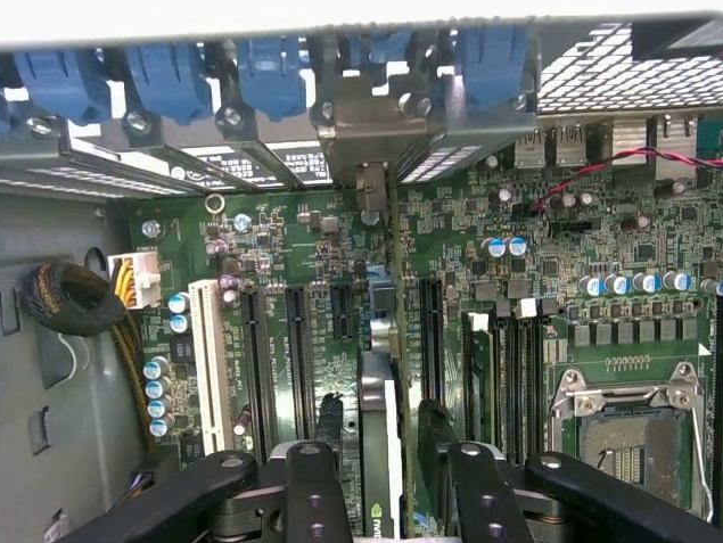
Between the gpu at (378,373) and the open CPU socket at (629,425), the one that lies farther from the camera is the open CPU socket.
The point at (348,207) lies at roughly 20.6 centimetres from the camera.
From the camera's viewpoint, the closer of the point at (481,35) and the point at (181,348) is the point at (481,35).
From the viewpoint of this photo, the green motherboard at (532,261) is 21.0 centimetres away.
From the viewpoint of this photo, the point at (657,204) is 21.0 centimetres away.
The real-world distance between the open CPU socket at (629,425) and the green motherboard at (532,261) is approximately 9.5 centimetres.
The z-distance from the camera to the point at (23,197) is 14.8 centimetres.
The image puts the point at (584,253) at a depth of 21.0 centimetres.
